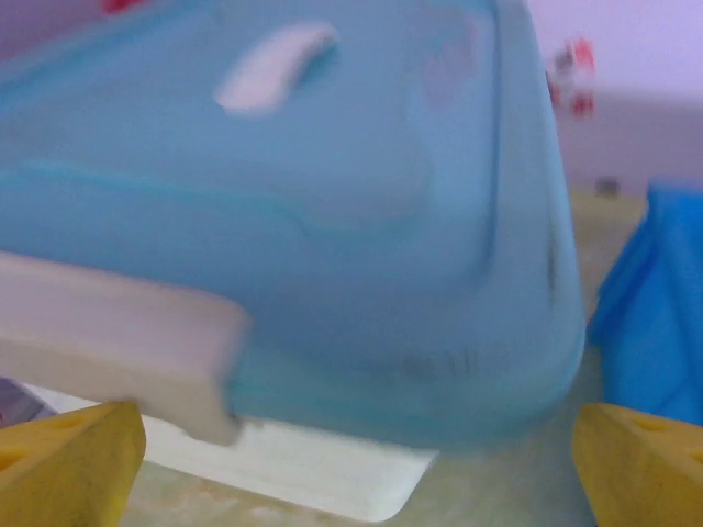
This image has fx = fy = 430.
Between the surface at (268, 219) and the surface at (536, 365), which is further from where the shot was taken?
Answer:
The surface at (268, 219), it's more distant.
What's the z-distance of the surface at (436, 355) from the camera?
Answer:
Approximately 0.085 meters.
The surface at (699, 177) vs the surface at (208, 326), which is nearer the lens?
Answer:
That would be the surface at (208, 326).
What distance is the surface at (131, 470) from the camera at?
Answer:
The surface at (131, 470) sits about 0.090 meters away.
